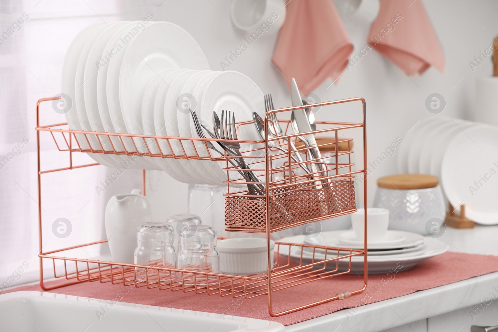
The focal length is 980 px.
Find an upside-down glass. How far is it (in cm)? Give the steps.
Location: (198, 255)
Edge pixels: (198, 225), (198, 286)
Size in pixels = 286 - 225 = 61 px
Real size ≈ 8.7 cm
Depth = focal length · real size / size in pixels = 980 · 8.7 / 61 = 139.8 cm
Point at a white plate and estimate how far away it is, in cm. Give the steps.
Location: (372, 262)
Edge pixels: (280, 253), (445, 251)
Size in pixels = √((445 - 280)² + (253 - 251)²) = 165 px
Real size ≈ 26.0 cm
Depth = focal length · real size / size in pixels = 980 · 26.0 / 165 = 154.4 cm
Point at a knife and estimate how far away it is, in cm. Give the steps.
Location: (304, 124)
Edge pixels: (292, 78), (325, 175)
Size in pixels = √((325 - 292)² + (175 - 78)²) = 102 px
Real size ≈ 14.4 cm
Depth = focal length · real size / size in pixels = 980 · 14.4 / 102 = 138.4 cm
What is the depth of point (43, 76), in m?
1.594
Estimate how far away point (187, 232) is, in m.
1.410
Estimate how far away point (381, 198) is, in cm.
194.7
